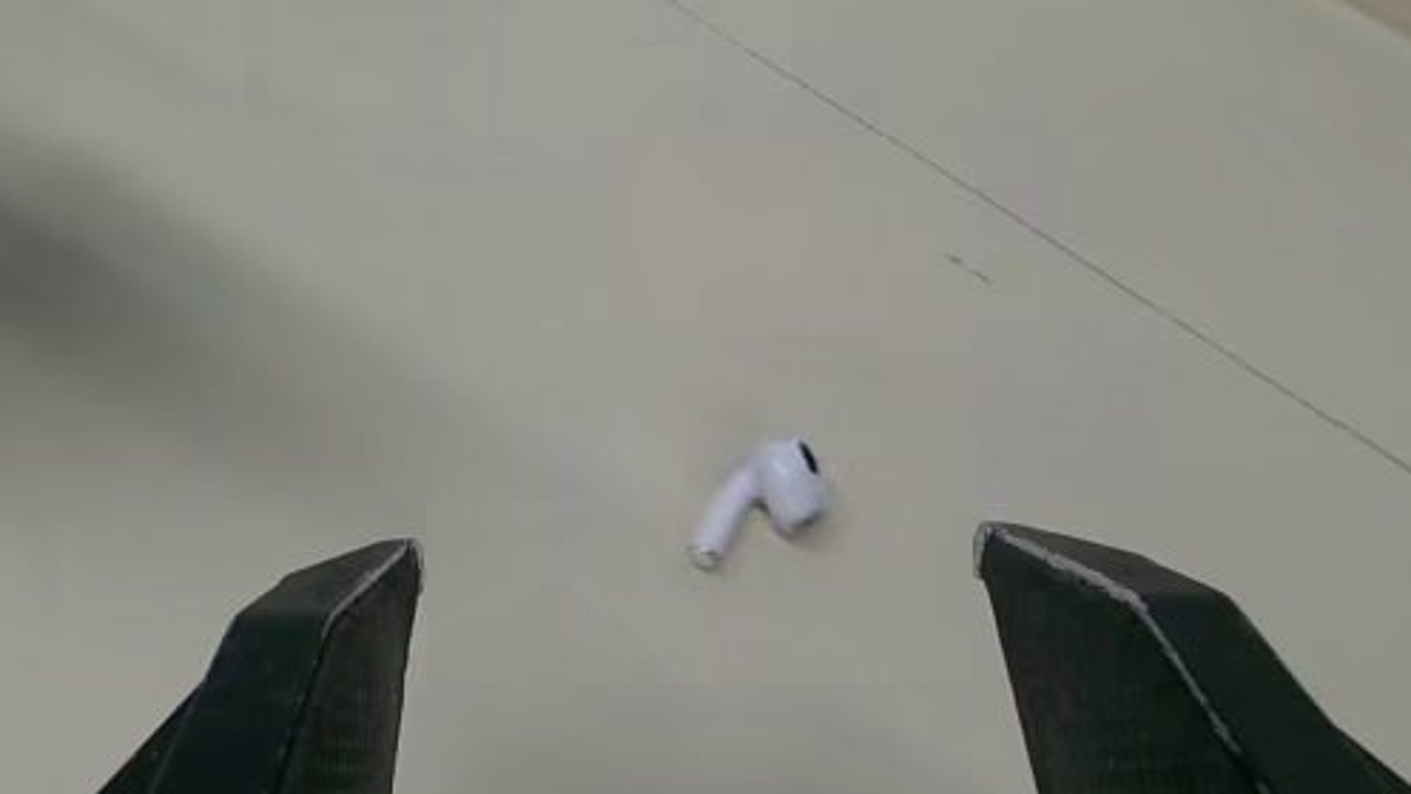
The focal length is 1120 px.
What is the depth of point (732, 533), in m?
0.205
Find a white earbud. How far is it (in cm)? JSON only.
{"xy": [783, 482], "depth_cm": 20.8}
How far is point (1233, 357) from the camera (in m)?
0.256
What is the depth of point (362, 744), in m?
0.081
